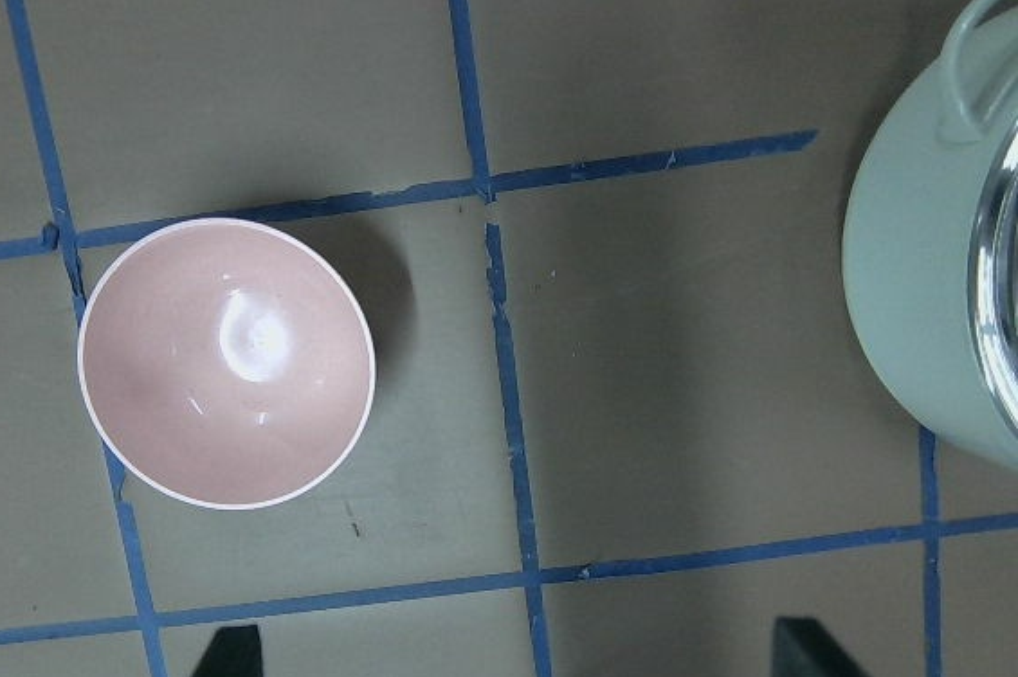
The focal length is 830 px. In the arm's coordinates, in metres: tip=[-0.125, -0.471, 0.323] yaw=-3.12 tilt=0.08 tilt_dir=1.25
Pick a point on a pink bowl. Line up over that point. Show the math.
Pink bowl: pixel (227, 346)
Where the gripper would land: (482, 343)
Offset right in the picture ≈ -0.145 m
Offset up in the picture ≈ 0.002 m
Picture right, in the arm's axes = (cos(yaw), sin(yaw)) = (cos(-3.12), sin(-3.12)) = (-1.000, -0.022)
Picture up, in the arm's axes = (-sin(yaw), cos(yaw)) = (0.022, -1.000)
Move = offset right · picture right + offset up · picture up = -0.145 · (-1.000, -0.022) + 0.002 · (0.022, -1.000) = (0.145, 0.001) m
New position = tip + move = (-0.125, -0.471) + (0.145, 0.001) = (0.020, -0.470) m
Length of the move = √(0.145² + 0.001²) = 0.145 m
Lined up already (within 0.02 m)? 0.145 ≥ 0.02, so no
